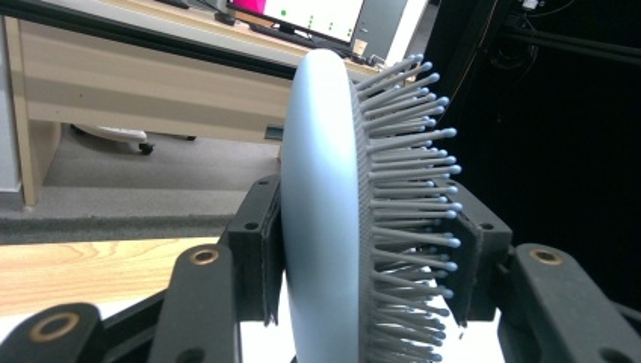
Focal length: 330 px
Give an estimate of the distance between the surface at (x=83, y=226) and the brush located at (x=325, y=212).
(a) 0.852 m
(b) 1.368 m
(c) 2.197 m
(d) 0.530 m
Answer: (b)
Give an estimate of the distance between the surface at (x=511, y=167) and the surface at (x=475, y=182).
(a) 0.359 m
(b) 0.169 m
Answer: (b)
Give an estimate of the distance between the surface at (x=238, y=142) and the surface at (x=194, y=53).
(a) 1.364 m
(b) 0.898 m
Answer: (a)
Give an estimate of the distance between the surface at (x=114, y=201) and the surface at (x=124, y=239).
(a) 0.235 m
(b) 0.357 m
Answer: (a)
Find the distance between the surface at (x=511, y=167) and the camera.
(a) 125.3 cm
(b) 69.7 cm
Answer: (a)
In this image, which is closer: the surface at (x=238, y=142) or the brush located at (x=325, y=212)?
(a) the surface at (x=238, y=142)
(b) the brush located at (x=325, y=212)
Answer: (b)
